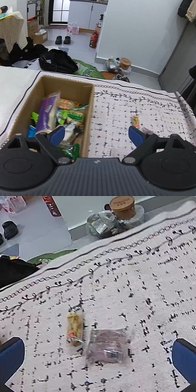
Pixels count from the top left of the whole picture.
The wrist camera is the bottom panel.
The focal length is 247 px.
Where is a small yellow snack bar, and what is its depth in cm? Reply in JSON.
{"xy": [74, 333], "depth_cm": 30.2}
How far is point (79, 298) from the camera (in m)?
0.362
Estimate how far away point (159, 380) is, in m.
0.231
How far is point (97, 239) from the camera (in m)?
1.293
